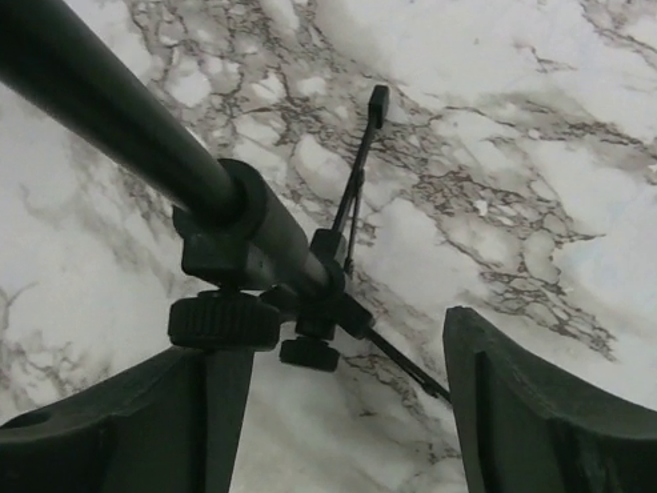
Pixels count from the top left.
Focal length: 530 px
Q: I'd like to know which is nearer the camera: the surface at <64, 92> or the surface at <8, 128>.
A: the surface at <64, 92>
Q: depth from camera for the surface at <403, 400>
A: 9 inches
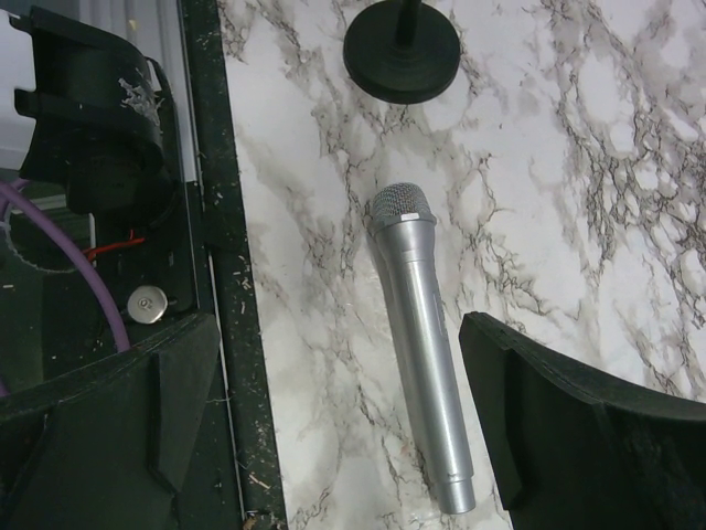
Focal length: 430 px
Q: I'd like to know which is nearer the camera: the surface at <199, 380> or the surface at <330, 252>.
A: the surface at <199, 380>
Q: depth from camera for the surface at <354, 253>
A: 14 inches
